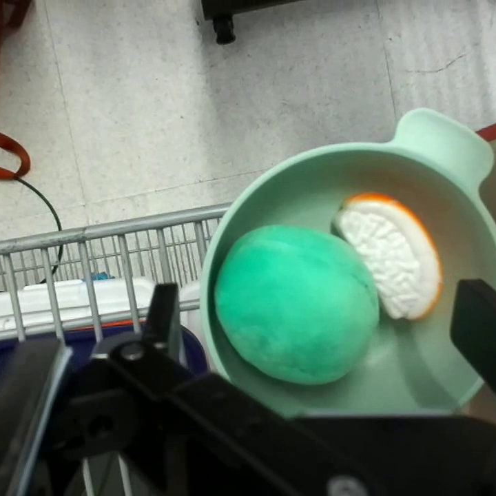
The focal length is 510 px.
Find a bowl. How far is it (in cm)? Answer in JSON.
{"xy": [339, 173], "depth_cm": 20.6}
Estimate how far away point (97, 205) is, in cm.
95.7
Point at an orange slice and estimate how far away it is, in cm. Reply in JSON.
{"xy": [394, 255], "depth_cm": 20.9}
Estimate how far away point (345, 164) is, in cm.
20.0
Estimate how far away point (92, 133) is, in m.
0.950
